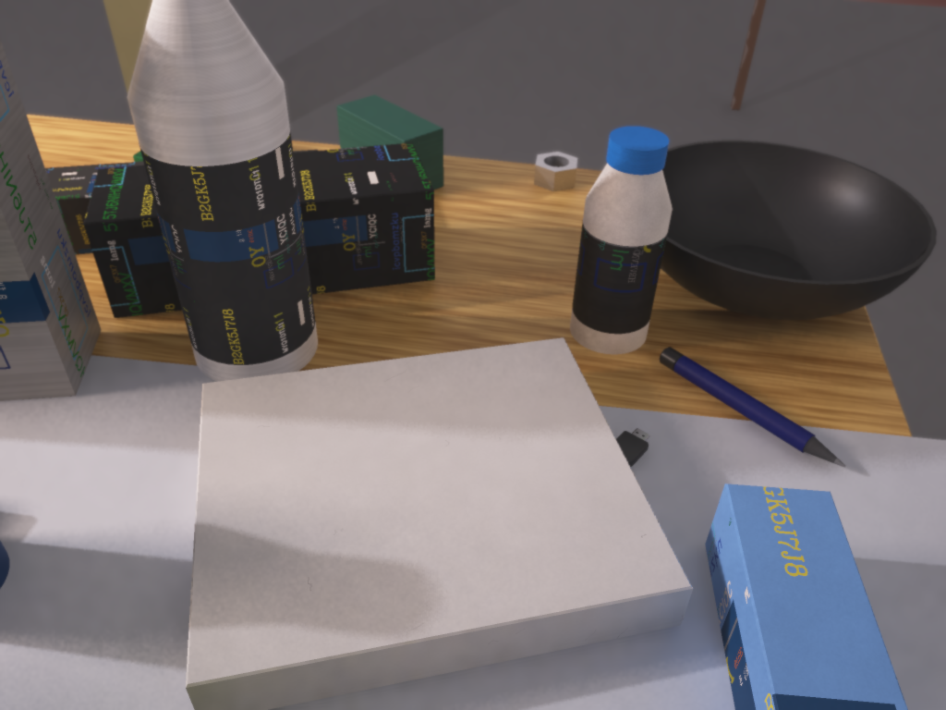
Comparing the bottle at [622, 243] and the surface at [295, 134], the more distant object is the surface at [295, 134].
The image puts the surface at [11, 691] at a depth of 11.6 in.
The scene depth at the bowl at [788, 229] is 21.8 in.
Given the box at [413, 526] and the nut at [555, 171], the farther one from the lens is the nut.
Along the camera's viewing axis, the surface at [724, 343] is 18.4 in out.
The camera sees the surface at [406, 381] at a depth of 15.5 in.
